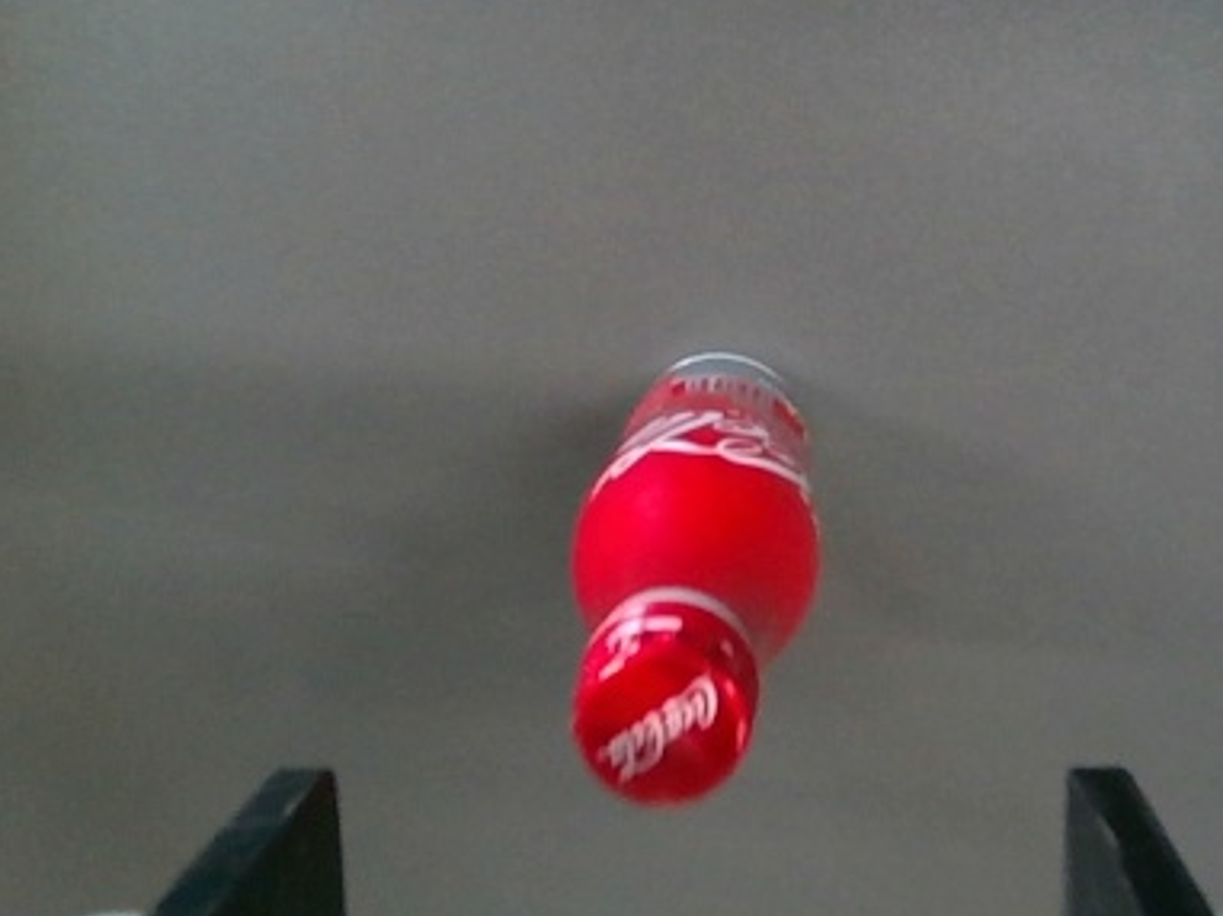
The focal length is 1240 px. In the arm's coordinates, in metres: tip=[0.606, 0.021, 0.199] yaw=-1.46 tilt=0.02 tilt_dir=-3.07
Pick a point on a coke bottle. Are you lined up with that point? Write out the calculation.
Coke bottle: at (693, 546)
Going straight down, the gripper lands at: (701, 703)
Offset right in the image ~ -0.004 m
Offset up in the image ~ 0.011 m
Image right, in the arm's axes = (cos(yaw), sin(yaw)) = (cos(-1.46), sin(-1.46)) = (0.111, -0.994)
Image up, in the arm's axes = (-sin(yaw), cos(yaw)) = (0.994, 0.111)
Move = offset right * image right + offset up * image up = -0.004 * (0.111, -0.994) + 0.011 * (0.994, 0.111) = (0.010, 0.005) m
Goal = tip + move = (0.606, 0.021) + (0.010, 0.005) = (0.616, 0.026) m
Length of the move = sqrt(0.010**2 + 0.005**2) = 0.011 m
Lined up (within 0.02 m)? 0.011 < 0.02, so yes
